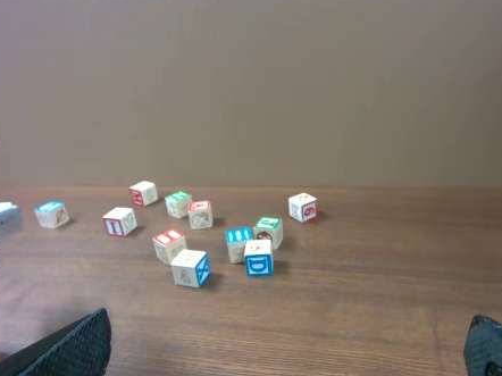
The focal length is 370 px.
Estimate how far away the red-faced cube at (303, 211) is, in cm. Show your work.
Real size ≈ 4.0 cm
Edge pixels: (303, 193), (303, 222)
Apparent size = 222 - 193 = 29 px
Depth = focal length · real size / apparent size = 370 · 4.0 / 29 = 51.0 cm
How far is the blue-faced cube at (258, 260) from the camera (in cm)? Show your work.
Real size ≈ 3.9 cm
Edge pixels: (258, 240), (258, 275)
Apparent size = 275 - 240 = 35 px
Depth = focal length · real size / apparent size = 370 · 3.9 / 35 = 41.2 cm
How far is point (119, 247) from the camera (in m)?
0.495
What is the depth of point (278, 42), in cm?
54.8
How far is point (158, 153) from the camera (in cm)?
66.1
